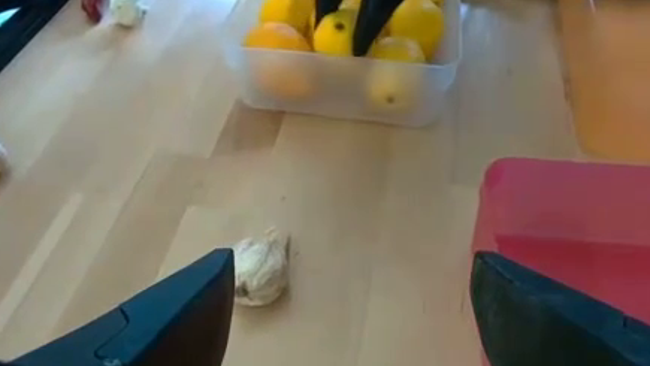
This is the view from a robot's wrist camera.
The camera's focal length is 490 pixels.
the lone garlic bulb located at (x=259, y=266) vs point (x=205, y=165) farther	point (x=205, y=165)
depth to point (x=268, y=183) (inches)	14.4
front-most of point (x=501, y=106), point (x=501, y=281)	point (x=501, y=281)
